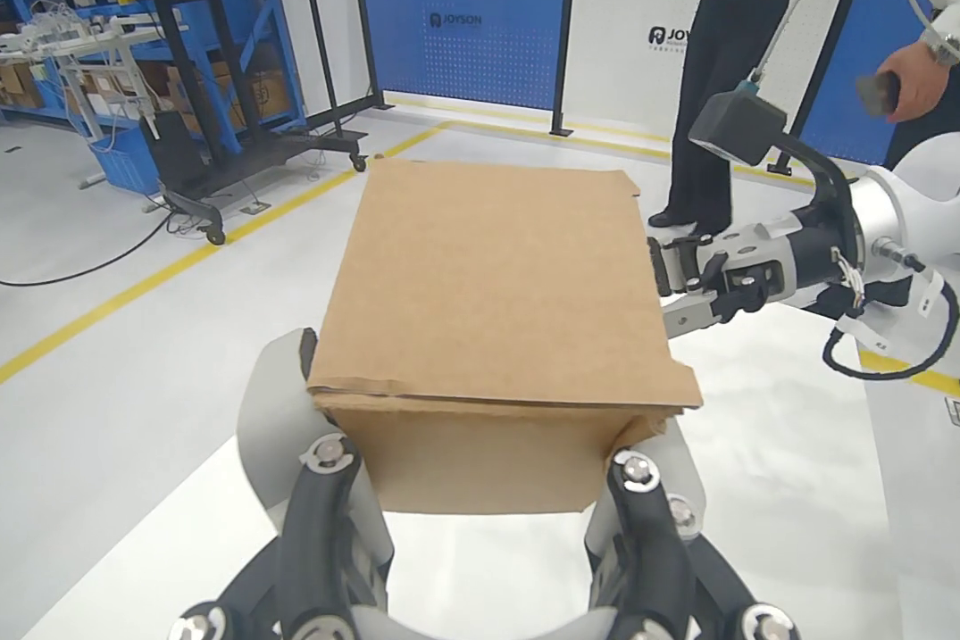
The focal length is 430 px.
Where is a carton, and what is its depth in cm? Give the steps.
Location: (495, 289)
Opposite edges: (321, 331), (669, 350)
Apparent size = sqrt((669 - 321)^2 + (350 - 331)^2) = 349 px
Physical size ≈ 7.6 cm
Distance = focal length * physical size / apparent size = 430 * 7.6 / 349 = 9.4 cm
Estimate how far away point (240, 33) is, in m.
2.30
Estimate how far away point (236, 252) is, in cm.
179.9
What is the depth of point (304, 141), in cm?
232.4
